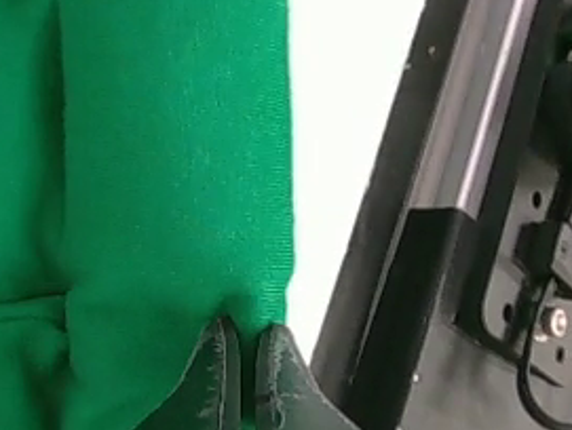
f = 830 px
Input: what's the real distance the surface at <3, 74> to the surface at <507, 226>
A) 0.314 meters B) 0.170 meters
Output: B
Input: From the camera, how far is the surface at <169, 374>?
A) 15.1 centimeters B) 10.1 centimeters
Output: A
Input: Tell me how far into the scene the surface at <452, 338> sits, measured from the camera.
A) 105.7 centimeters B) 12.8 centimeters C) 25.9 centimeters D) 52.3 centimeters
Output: C
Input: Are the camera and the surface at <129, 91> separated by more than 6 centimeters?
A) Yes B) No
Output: A
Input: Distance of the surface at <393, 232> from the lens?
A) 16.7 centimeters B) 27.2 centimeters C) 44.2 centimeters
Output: B
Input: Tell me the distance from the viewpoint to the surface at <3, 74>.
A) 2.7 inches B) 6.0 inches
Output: B
